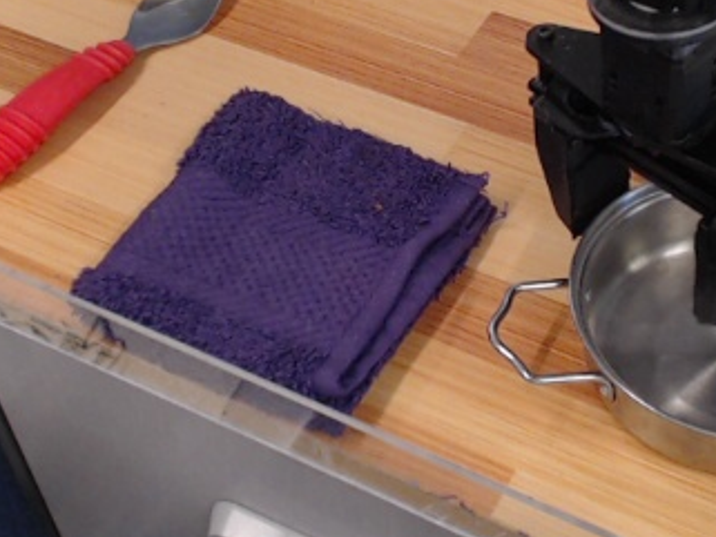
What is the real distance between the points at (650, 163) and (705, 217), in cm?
2.7
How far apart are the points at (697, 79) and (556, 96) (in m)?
0.061
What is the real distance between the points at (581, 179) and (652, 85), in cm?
7.0
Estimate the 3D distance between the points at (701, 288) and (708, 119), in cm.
5.3
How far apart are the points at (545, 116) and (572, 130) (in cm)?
0.9
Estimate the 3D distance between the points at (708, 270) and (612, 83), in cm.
6.0
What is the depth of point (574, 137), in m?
0.404
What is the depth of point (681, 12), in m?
0.334
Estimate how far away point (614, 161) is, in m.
0.429
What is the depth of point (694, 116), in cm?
36.4
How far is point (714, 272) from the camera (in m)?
0.379
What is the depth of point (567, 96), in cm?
40.4
